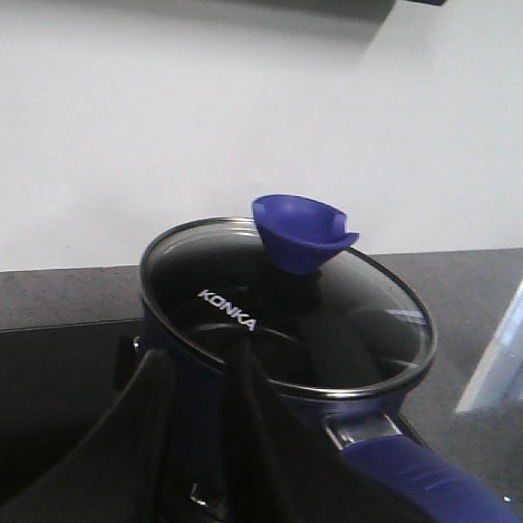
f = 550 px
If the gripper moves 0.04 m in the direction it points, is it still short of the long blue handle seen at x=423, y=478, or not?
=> Yep
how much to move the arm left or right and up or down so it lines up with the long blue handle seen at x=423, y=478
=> 0.087 m to the right; 0.091 m down
